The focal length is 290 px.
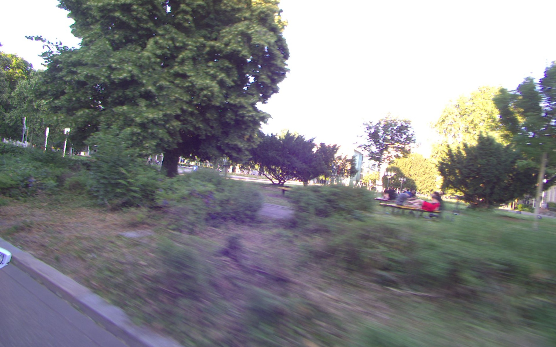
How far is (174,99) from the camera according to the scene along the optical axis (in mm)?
10700

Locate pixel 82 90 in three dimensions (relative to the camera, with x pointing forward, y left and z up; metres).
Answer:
(10.16, 6.98, 3.11)

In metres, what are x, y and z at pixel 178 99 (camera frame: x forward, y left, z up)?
(10.80, 3.80, 2.98)

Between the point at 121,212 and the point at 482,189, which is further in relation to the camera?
the point at 482,189

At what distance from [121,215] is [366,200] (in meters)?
5.50

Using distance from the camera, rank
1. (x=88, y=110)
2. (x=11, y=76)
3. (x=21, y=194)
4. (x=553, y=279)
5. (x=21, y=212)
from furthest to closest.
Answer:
1. (x=11, y=76)
2. (x=88, y=110)
3. (x=21, y=194)
4. (x=21, y=212)
5. (x=553, y=279)

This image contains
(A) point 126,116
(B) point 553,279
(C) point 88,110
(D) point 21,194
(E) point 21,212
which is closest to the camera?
(B) point 553,279

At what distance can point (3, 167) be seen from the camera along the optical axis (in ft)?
28.1

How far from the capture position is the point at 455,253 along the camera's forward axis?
3.14m

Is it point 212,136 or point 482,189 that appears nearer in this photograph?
point 212,136

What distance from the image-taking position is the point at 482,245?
361cm

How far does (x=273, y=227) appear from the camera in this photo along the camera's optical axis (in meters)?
6.52

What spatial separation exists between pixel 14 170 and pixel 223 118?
7459 mm

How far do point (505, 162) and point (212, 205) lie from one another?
2073 cm

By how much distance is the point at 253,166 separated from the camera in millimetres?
26884

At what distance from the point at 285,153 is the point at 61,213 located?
61.9ft

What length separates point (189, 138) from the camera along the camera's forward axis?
15658 millimetres

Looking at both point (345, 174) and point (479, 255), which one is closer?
point (479, 255)

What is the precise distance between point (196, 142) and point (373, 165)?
14.0 meters

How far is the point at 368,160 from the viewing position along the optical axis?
903 inches

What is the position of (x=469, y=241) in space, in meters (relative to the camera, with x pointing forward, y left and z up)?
(3.83, -2.55, -0.77)

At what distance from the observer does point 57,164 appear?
32.8 ft

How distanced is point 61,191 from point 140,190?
104 inches
